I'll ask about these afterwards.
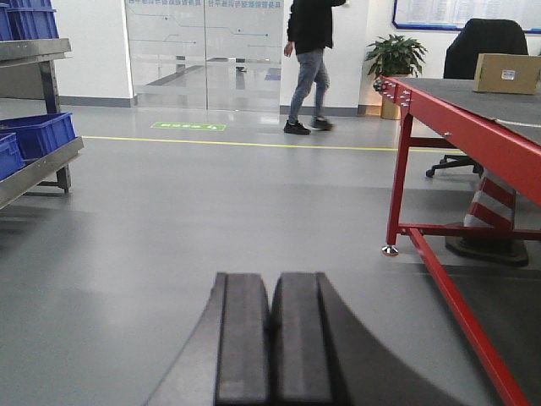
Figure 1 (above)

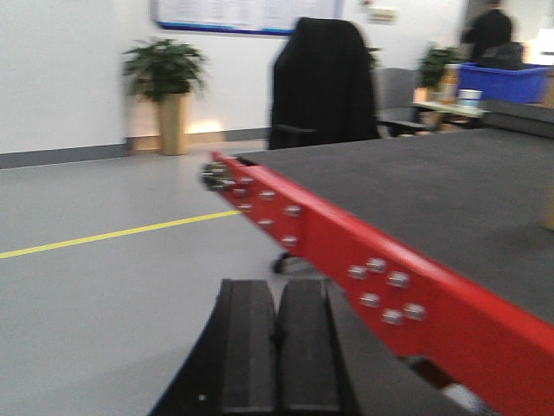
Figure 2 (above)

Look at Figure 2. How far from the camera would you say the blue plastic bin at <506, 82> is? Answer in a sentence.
In camera coordinates, the blue plastic bin at <506, 82> has a depth of 5.9 ft.

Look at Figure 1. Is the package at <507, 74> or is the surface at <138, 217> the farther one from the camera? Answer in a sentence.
In terms of distance to the camera, between the package at <507, 74> and the surface at <138, 217> the larger belongs to the surface at <138, 217>.

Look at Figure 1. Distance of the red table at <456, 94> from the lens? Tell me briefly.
The depth of the red table at <456, 94> is 5.6 ft.

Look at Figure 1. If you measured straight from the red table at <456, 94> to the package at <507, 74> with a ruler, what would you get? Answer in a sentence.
The red table at <456, 94> and the package at <507, 74> sit about 0.8 ft from each other.

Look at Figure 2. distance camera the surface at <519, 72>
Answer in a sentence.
Relative to the camera, the surface at <519, 72> sits at a depth of 5.7 ft.

